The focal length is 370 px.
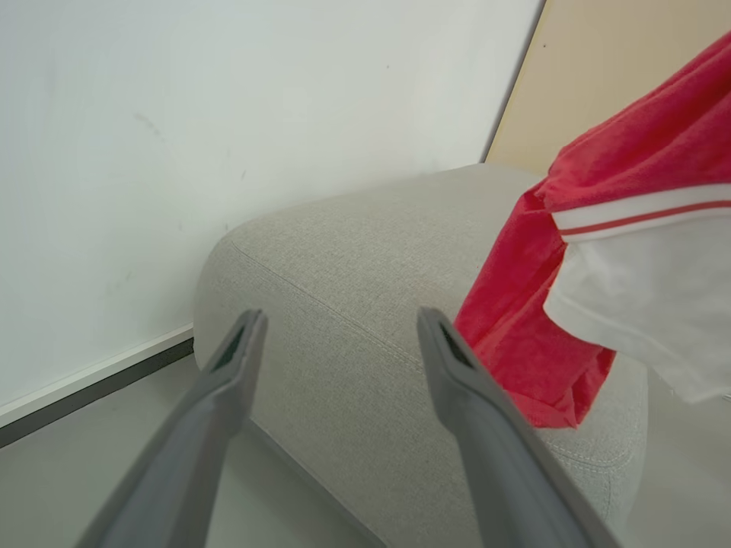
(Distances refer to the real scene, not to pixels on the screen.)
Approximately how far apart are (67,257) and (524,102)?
4.704ft

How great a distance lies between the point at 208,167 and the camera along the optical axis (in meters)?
0.557

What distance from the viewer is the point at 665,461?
759 mm

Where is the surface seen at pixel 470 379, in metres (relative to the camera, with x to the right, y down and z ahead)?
(0.023, 0.023, 0.082)

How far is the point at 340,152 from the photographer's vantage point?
80.6 centimetres

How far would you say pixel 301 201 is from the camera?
77.8 cm

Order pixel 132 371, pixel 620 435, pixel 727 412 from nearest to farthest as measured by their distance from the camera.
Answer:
pixel 620 435
pixel 132 371
pixel 727 412

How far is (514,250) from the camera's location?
25.8 cm

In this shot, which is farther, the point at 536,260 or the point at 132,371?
the point at 132,371

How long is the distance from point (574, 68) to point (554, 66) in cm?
6.1

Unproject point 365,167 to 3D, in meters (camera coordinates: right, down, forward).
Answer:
(-0.001, -0.257, 0.909)

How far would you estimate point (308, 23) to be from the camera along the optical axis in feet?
1.938

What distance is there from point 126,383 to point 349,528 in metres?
0.437

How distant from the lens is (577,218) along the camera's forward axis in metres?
0.216

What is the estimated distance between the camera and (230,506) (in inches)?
19.05

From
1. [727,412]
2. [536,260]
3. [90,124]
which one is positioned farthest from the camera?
[727,412]

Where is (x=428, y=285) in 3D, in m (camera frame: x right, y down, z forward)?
(0.070, 0.014, 0.429)

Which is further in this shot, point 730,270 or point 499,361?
point 499,361

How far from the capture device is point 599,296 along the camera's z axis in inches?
8.68

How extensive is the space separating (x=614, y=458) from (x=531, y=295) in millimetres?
189

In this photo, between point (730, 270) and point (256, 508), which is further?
point (256, 508)

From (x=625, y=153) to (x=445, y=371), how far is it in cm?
19.1

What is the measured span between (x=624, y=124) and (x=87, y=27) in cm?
48.8
